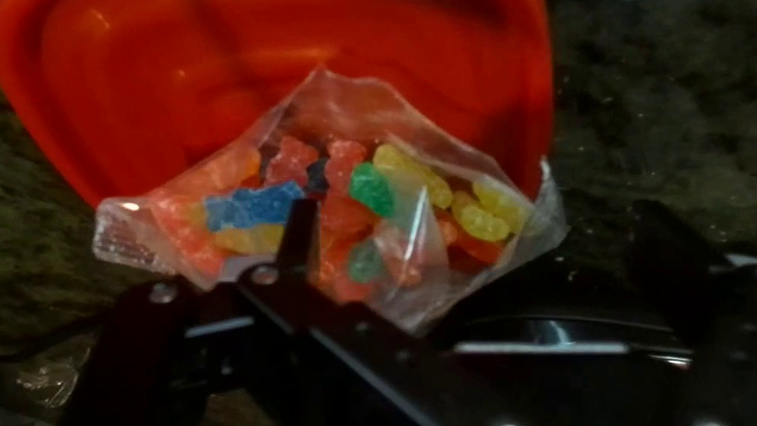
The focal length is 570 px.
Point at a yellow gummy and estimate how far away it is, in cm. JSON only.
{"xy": [391, 160], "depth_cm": 17.6}
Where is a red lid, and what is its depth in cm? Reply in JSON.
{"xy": [173, 12], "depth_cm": 15.3}
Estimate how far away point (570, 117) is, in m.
0.179
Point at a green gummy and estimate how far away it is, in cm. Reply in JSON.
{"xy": [370, 187], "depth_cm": 17.6}
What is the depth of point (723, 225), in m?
0.209
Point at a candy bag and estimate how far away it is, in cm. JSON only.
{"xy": [473, 237], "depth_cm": 18.3}
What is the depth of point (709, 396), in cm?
7.4
